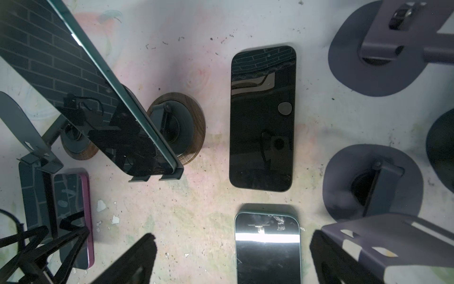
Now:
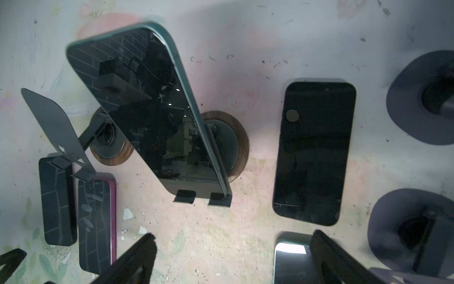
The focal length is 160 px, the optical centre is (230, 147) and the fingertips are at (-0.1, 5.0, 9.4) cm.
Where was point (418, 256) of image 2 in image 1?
[365, 207]
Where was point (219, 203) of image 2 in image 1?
[170, 176]
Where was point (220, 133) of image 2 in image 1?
[175, 112]
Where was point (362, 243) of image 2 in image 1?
[319, 205]
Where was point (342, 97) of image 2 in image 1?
[283, 60]
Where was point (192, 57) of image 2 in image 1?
[148, 44]
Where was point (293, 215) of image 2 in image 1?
[249, 185]
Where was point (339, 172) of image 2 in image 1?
[289, 137]
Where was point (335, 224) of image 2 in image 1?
[290, 189]
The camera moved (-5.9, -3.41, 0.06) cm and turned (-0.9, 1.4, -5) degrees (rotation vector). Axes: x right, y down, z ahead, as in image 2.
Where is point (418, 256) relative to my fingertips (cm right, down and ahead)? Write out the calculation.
In image 1: (365, 207)
Lens distortion: small
Corrected for the turn = (365, 207) rotated by (0.9, -1.4, 5) degrees = (352, 214)
Shift in x = 352 − 418 = -66 px
Pixels from centre = 352 − 230 = 122 px
Depth = (focal length × move right − pixels from centre × move ahead) / shift = (160 × (-5.9) − 122 × 0.06) / (-66) = (-944 − 7.32) / (-66) = -951.32 / (-66) = 14.4 cm
Right of the camera ≈ 17.0 cm
Down from the camera ≈ 9.1 cm
Offset = (right, down, depth) − fingertips = (17.0, 9.1, 14.4) − (-0.1, 5.0, 9.4) = (17.1, 4.1, 5.0) cm
Between the fingers? no
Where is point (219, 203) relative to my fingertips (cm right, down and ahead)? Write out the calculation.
In image 1: (170, 176)
Lens distortion: small
Corrected for the turn = (170, 176) rotated by (0.9, -1.4, 5) degrees = (163, 168)
Shift in x = 163 − 219 = -56 px
Pixels from centre = 163 − 230 = -67 px
Depth = (focal length × move right − pixels from centre × move ahead) / shift = (160 × (-5.9) − (-67) × 0.06) / (-56) = (-944 − (-4.02)) / (-56) = -939.98 / (-56) = 16.8 cm
Right of the camera ≈ -1.1 cm
Down from the camera ≈ 5.4 cm
Offset = (right, down, depth) − fingertips = (-1.1, 5.4, 16.8) − (-0.1, 5.0, 9.4) = (-1.0, 0.4, 7.4) cm
Between the fingers? no
